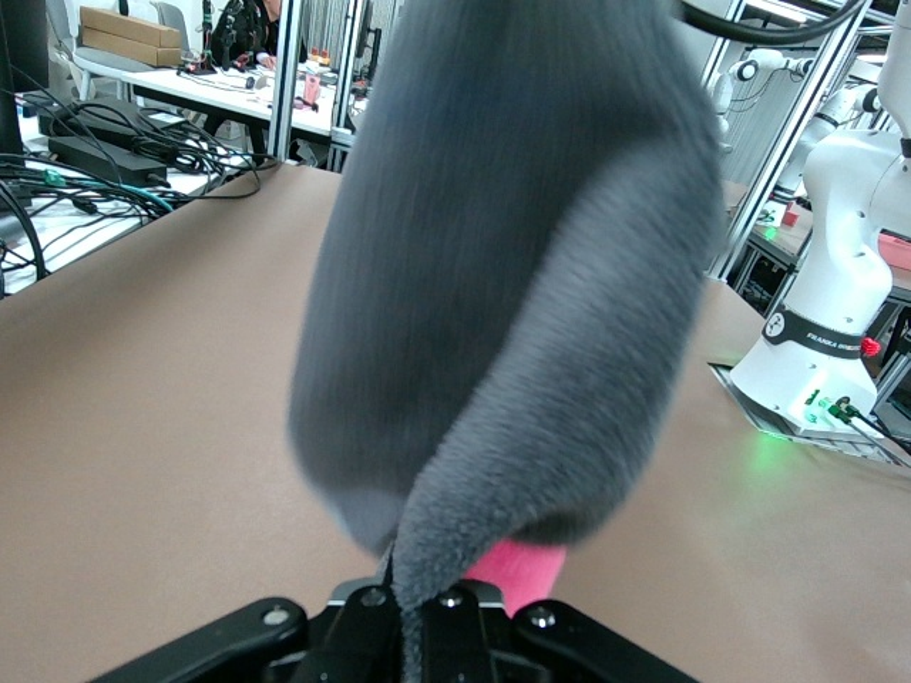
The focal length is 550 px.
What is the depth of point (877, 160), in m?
0.689
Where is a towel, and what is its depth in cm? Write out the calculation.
Location: (513, 285)
Endpoints: (313, 278), (673, 381)
Span in the image = √((673 - 313)² + (381 - 278)²) = 374 px
Physical span ≈ 8.9 cm
Distance from the camera = focal length · physical span / span in the image = 550 · 8.9 / 374 = 13.1 cm
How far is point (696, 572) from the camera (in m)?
0.502
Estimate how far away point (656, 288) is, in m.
0.116
